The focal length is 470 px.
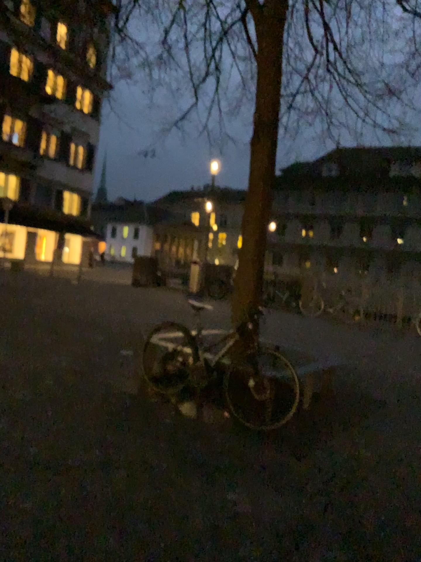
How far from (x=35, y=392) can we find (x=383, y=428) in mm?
3121

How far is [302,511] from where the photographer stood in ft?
8.63

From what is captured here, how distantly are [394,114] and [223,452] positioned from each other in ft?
10.9

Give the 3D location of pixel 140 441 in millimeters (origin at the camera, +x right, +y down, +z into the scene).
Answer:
(-482, 1155, 3281)

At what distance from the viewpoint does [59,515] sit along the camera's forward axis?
2266mm

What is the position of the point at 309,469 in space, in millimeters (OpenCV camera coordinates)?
(677, 1325, 3213)

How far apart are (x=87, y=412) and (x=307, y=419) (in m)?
1.97

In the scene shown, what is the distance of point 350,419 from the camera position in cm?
449

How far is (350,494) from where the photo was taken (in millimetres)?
2930

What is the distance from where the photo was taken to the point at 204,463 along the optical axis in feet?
10.1

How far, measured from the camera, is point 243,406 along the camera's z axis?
174 inches

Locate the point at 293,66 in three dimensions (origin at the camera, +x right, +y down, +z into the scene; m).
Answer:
(0.68, -1.70, 3.84)

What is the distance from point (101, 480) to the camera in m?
2.67

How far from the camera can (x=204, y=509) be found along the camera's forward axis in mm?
2498

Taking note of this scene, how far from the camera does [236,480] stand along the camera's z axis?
9.50 feet
